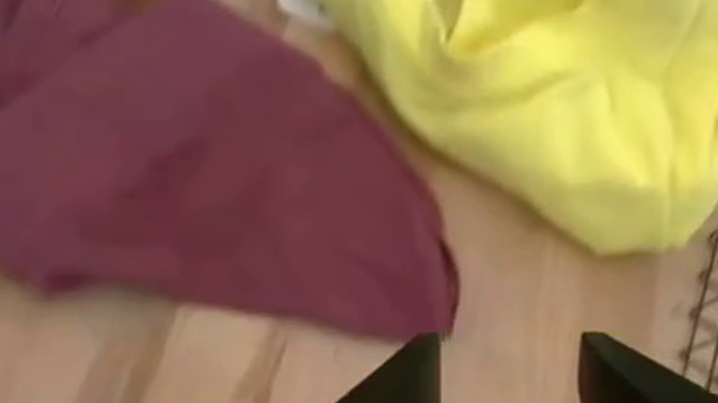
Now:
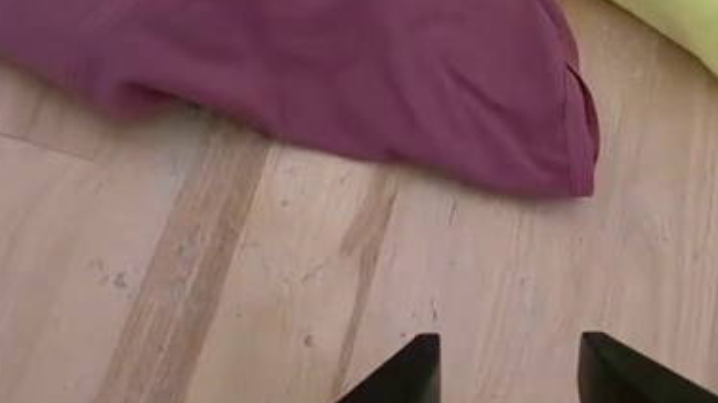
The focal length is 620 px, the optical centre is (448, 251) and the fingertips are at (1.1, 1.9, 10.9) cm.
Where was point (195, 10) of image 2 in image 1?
[116, 207]
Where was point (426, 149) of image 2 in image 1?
[311, 304]
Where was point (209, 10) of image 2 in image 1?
[127, 206]
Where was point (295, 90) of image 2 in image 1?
[199, 263]
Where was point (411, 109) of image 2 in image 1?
[298, 272]
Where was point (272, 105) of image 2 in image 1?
[179, 275]
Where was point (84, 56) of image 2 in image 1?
[25, 243]
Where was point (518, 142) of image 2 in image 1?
[389, 295]
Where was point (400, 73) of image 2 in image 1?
[288, 246]
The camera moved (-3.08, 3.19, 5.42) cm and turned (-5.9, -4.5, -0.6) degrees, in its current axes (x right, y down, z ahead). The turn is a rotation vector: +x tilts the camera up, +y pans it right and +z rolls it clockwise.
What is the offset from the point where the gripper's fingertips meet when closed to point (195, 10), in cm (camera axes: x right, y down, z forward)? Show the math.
Match in image 1: (116, 207)
Lens distortion: small
Without the rotation = (116, 207) rotated by (5.9, 4.5, 0.6) degrees = (173, 142)
Parallax in y = 142 - 10 = 132 px
Pixels from centre = 142 - 251 = -109 px
Depth = (focal length * move down - pixels from centre * move ahead) / parallax = (620 * 3.19 - (-109) * 5.42) / 132 = (1977.8 - (-590.78)) / 132 = 2568.58 / 132 = 19.5 cm
Right of the camera = (x - centre x) * depth / focal length = (195 - 448) * 19.5 / 620 = -8.0 cm
Down from the camera = (y - centre y) * depth / focal length = (10 - 251) * 19.5 / 620 = -7.6 cm
Offset = (right, down, depth) - fingertips = (-8.0, -7.6, 19.5) - (1.1, 1.9, 10.9) = (-9.1, -9.5, 8.6) cm
Would closing now pinch that exact spot? no
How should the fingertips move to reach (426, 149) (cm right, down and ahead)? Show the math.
Match in image 1: (311, 304)
Lens distortion: small
Without the rotation = (311, 304) rotated by (5.9, 4.5, 0.6) degrees = (362, 239)
Parallax in y = 239 - 149 = 90 px
Pixels from centre = 239 - 251 = -12 px
Depth = (focal length * move down - pixels from centre * move ahead) / parallax = (620 * 3.19 - (-12) * 5.42) / 90 = (1977.8 - (-65.04)) / 90 = 2042.84 / 90 = 22.7 cm
Right of the camera = (x - centre x) * depth / focal length = (426 - 448) * 22.7 / 620 = -0.8 cm
Down from the camera = (y - centre y) * depth / focal length = (149 - 251) * 22.7 / 620 = -3.7 cm
Offset = (right, down, depth) - fingertips = (-0.8, -3.7, 22.7) - (1.1, 1.9, 10.9) = (-1.9, -5.6, 11.8) cm
Would closing now pinch that exact spot? no
